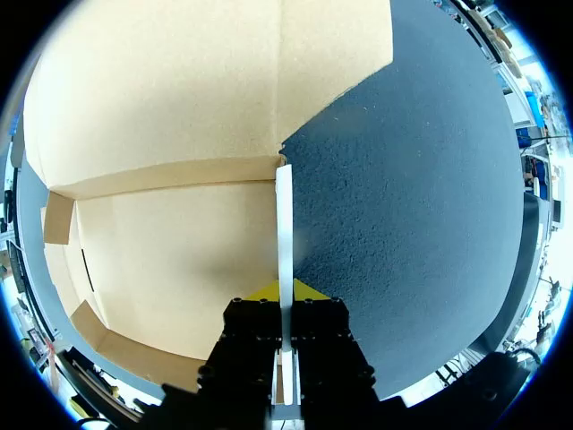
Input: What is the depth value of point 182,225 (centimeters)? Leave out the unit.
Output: 9.8
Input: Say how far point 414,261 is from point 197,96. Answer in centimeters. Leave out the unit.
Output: 18.5
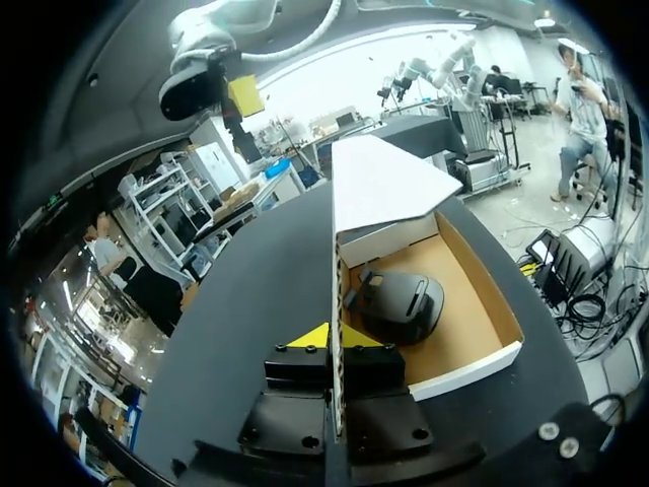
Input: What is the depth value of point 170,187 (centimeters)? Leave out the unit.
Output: 242.3
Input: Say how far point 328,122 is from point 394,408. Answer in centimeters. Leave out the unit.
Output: 464.7
